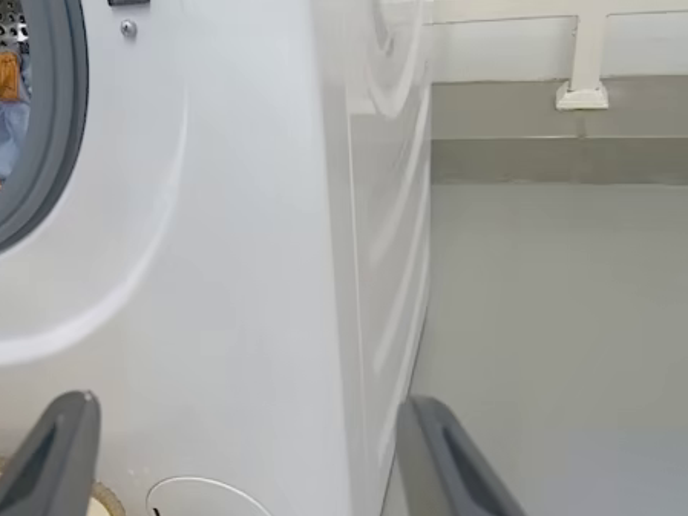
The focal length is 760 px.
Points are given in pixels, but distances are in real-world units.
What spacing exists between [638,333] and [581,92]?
17.00 inches

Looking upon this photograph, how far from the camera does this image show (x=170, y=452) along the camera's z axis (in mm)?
490

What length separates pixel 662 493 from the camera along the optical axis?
0.630m

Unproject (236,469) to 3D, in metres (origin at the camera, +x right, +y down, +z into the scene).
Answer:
(-0.070, 0.139, 0.484)

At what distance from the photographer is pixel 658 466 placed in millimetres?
656

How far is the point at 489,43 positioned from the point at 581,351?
1.814ft

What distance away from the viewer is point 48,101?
1.262ft

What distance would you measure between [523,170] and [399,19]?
0.605 meters

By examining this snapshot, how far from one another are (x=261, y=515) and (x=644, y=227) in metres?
0.677

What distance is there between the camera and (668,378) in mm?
750

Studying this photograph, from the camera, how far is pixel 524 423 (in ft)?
2.324

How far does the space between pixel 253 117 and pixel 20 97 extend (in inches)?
8.45

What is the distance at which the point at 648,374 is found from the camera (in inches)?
29.75

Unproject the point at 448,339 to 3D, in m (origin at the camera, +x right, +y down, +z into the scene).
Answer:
(0.107, 0.086, 0.816)

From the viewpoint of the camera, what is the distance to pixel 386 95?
500mm

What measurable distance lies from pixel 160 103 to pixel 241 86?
0.054 metres

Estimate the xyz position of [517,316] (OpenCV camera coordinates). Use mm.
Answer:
(183, 64, 847)

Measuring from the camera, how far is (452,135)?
1.088 meters
